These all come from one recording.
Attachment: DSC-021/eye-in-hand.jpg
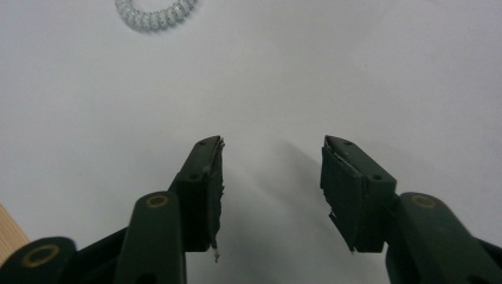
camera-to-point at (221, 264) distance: 0.127 m
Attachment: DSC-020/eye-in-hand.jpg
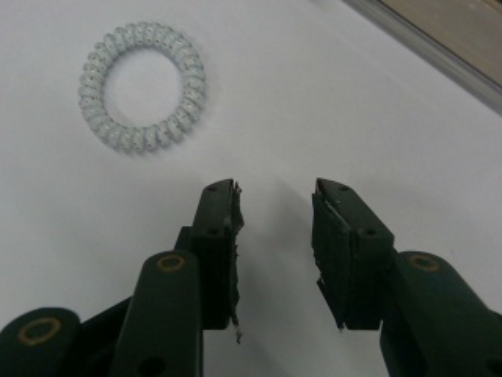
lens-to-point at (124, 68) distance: 0.144 m
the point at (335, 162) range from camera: 0.132 m
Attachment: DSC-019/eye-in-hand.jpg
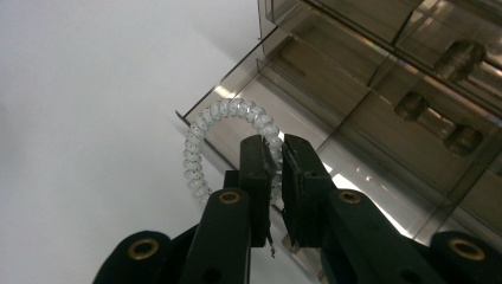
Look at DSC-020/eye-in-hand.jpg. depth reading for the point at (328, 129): 0.134 m
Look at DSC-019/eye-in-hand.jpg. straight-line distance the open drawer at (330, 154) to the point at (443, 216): 0.073 m
